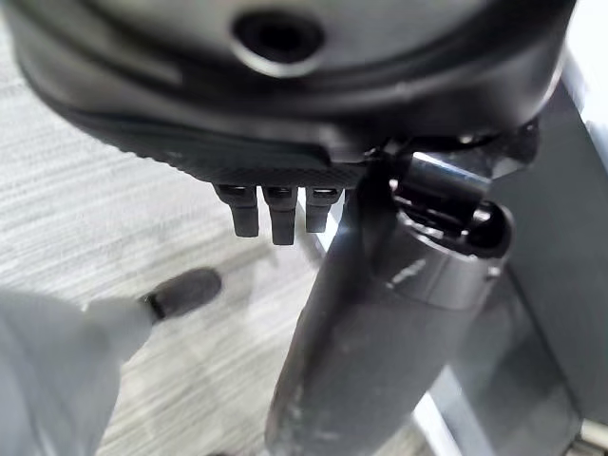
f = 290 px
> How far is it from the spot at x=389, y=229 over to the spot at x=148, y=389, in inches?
25 inches
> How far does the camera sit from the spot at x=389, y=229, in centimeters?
6 centimeters
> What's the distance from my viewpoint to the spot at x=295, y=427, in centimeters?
9 centimeters
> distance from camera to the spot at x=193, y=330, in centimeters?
55 centimeters
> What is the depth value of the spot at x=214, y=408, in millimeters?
554 millimeters
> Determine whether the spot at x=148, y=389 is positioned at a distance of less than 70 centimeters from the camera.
Yes
